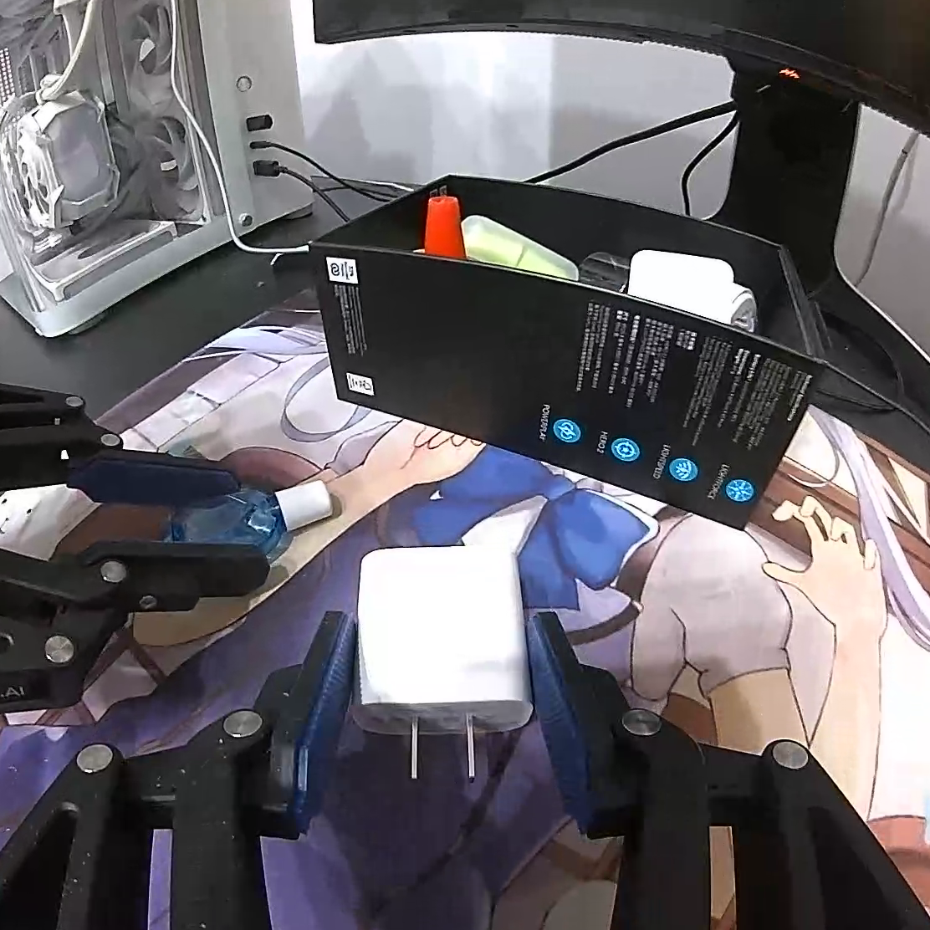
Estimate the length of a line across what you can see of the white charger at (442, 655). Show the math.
Actual size ≈ 4.6 cm
Opposite edges: (442, 547), (442, 733)
Apparent size = 733 - 547 = 186 px
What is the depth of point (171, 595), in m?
0.122
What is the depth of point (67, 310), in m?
0.289
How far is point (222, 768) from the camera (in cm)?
6.6
